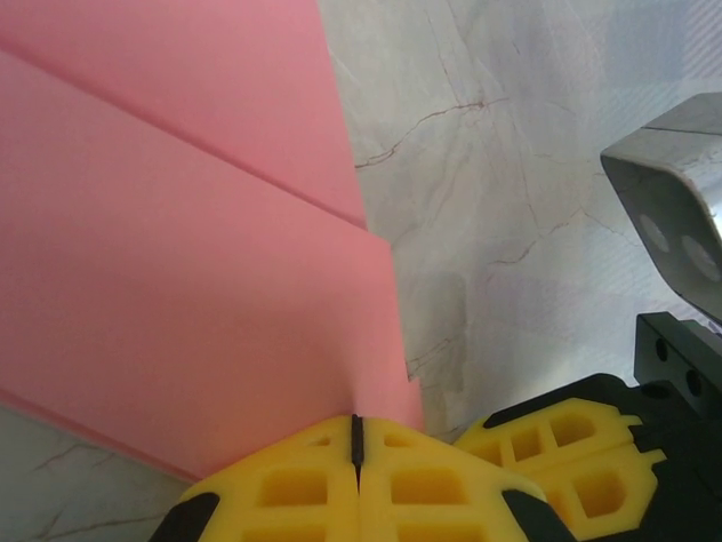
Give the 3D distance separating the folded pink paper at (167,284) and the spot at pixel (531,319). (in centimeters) about 13.2 cm
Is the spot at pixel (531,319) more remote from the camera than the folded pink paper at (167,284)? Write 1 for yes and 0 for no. 1
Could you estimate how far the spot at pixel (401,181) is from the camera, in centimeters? about 10.0 cm
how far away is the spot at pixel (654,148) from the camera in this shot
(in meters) about 0.090 m
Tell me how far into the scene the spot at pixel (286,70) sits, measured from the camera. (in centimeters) about 7.5 cm
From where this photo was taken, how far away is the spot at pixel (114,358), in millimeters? about 62 mm
